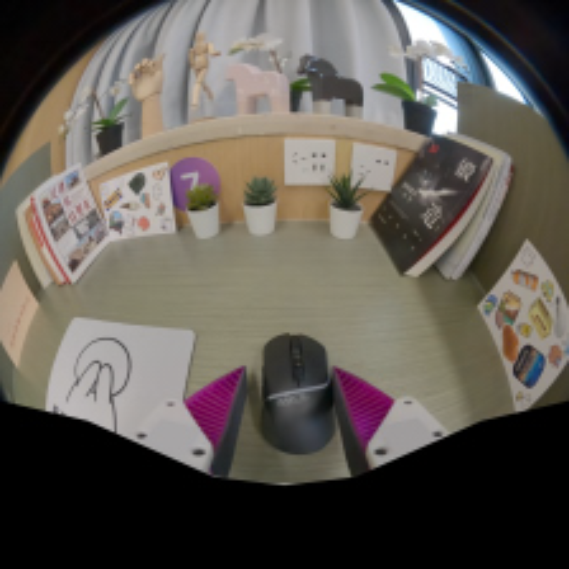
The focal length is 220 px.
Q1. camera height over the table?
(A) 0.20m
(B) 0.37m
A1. (A)

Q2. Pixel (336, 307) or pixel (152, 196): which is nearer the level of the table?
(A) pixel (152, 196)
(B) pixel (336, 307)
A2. (B)

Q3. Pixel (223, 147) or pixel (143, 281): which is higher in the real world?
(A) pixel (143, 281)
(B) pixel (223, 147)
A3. (B)

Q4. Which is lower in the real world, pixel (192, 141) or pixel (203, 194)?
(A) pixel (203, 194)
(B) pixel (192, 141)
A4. (A)

